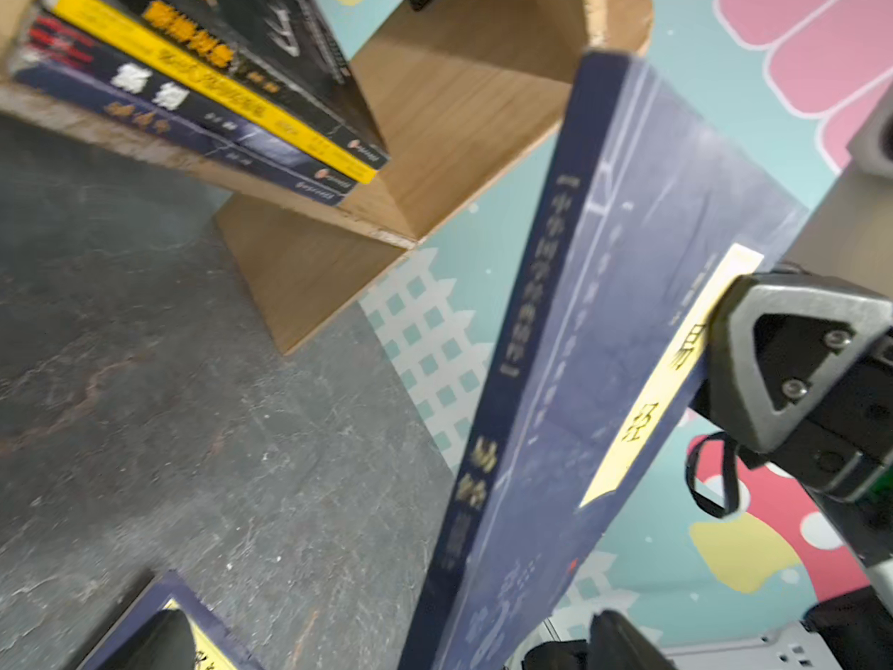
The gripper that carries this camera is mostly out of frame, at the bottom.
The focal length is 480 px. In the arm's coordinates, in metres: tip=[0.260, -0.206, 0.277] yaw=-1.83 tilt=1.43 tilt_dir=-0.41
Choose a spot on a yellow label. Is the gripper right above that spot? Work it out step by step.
Yellow label: pixel (656, 397)
Going straight down, the gripper lands: below the image
Offset right in the image ≈ 0.063 m
Offset up in the image ≈ 0.071 m
Image right, in the arm's axes = (cos(yaw), sin(yaw)) = (cos(-1.83), sin(-1.83)) = (-0.256, -0.967)
Image up, in the arm's axes = (-sin(yaw), cos(yaw)) = (0.967, -0.256)
Move = offset right * image right + offset up * image up = 0.063 * (-0.256, -0.967) + 0.071 * (0.967, -0.256) = (0.053, -0.079) m
Goal = tip + move = (0.260, -0.206) + (0.053, -0.079) = (0.313, -0.285) m
Length of the move = sqrt(0.053^2 + (-0.079)^2) = 0.095 m
Lined up (within 0.02 m)? 0.095 >= 0.02, so no
